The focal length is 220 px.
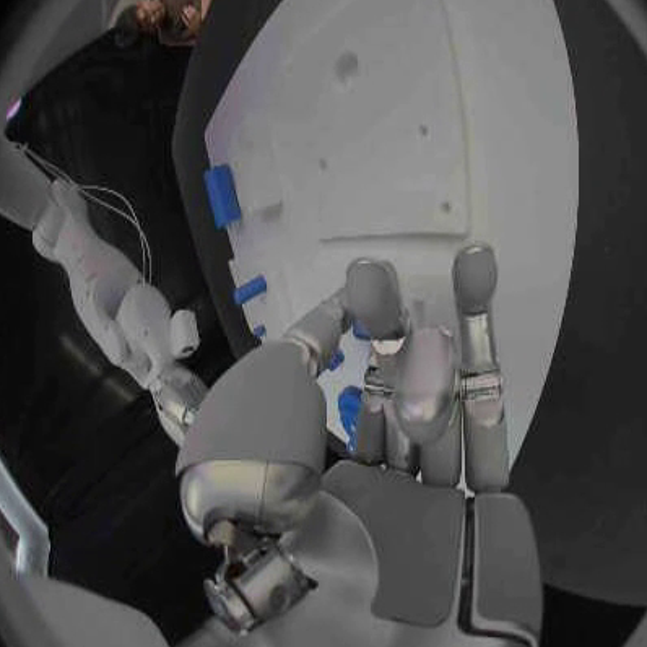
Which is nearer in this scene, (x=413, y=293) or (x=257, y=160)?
(x=413, y=293)

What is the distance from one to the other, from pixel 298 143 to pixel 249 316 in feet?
0.801

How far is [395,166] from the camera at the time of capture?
0.318 ft

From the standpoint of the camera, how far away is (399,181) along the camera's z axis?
99mm

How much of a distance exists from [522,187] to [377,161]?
71 millimetres

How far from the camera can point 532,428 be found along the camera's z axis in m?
0.090

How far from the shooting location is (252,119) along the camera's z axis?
0.517ft

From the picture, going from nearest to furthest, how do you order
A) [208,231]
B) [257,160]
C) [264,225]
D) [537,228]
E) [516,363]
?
[537,228]
[516,363]
[257,160]
[264,225]
[208,231]

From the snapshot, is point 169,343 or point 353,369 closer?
point 353,369

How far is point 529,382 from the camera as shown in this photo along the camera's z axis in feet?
0.276

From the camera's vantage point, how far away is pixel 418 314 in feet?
0.404

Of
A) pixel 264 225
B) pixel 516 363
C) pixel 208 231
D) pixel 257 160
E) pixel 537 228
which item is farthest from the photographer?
pixel 208 231

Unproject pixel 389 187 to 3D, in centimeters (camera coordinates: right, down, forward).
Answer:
(3.3, -5.7, 10.5)

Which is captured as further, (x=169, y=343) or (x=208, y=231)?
(x=208, y=231)

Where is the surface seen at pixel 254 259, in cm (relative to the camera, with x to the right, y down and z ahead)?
(-8.2, -6.1, 25.8)

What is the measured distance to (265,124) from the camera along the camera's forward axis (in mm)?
163

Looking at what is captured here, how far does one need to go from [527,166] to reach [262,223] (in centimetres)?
23.3

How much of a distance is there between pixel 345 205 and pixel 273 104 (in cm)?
10.3

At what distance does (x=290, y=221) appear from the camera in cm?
19.3

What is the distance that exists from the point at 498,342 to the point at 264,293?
0.796 ft

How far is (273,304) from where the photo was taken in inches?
10.27

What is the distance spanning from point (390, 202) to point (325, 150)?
55 millimetres

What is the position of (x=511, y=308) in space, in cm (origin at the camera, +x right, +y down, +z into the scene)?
(8.9, -0.7, 8.3)
